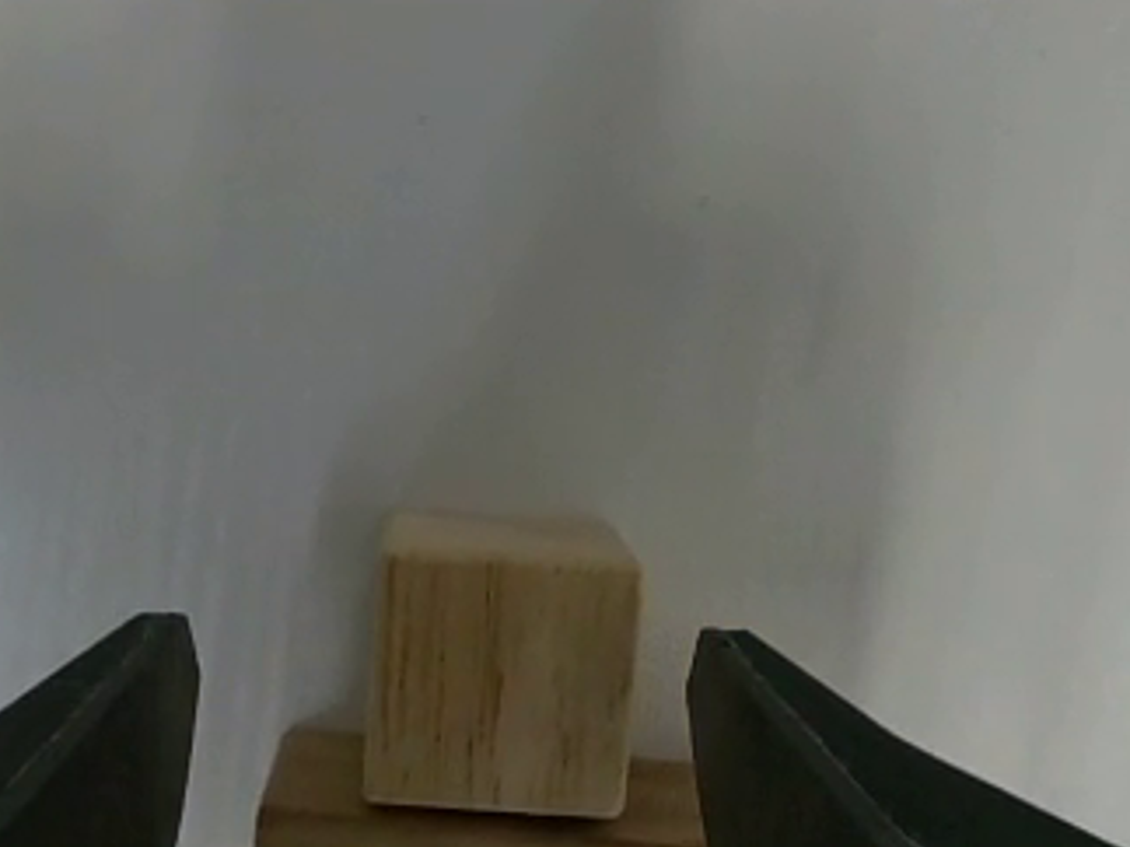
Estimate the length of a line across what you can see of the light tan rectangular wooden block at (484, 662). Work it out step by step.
Actual span ≈ 2.8 cm
Opposite edges: (378, 654), (632, 674)
Apparent span = √((632 − 378)² + (674 − 654)²) = 255 px
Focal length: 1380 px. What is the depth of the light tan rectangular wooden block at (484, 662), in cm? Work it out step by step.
Depth = focal length × actual span ÷ apparent span = 1380 × 2.8 ÷ 255 = 15.2 cm
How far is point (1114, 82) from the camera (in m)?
0.173
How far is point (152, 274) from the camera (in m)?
0.174
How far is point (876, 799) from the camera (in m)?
0.093
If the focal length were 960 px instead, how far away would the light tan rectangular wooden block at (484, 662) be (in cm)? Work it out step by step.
Depth = focal length × actual span ÷ apparent span = 960 × 2.8 ÷ 255 = 10.5 cm
